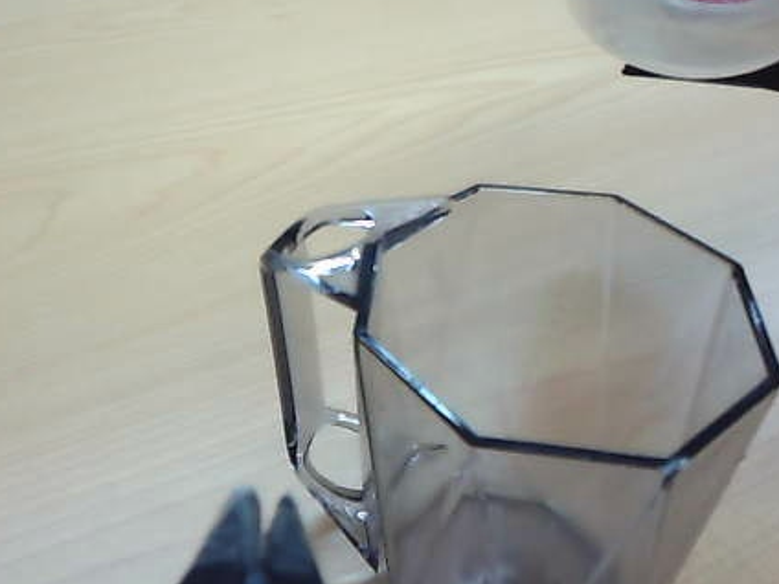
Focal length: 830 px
[request] The mug @ (553, 375): how far in front of the fingers, along the direction the hand points?
[1] 10.5 cm
[2] 21.7 cm
[3] 5.1 cm
[reply] [1]
[request] How big is the sideways gap from the hand to the mug @ (553, 375), and which way?
[1] right: 6.3 cm
[2] left: 6.3 cm
[reply] [1]
